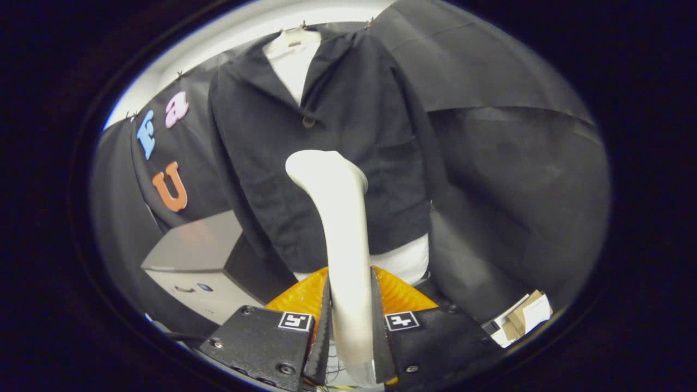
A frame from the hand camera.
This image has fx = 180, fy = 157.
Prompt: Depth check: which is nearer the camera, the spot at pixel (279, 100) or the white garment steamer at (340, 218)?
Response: the white garment steamer at (340, 218)

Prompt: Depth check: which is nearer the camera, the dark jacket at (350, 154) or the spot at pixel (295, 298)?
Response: the spot at pixel (295, 298)

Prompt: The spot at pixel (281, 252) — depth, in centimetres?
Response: roughly 32.4 centimetres

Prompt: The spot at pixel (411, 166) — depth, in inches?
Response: roughly 12.3 inches

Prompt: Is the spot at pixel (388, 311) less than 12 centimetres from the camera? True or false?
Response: true

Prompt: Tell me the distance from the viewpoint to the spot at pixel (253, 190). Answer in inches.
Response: roughly 10.8 inches

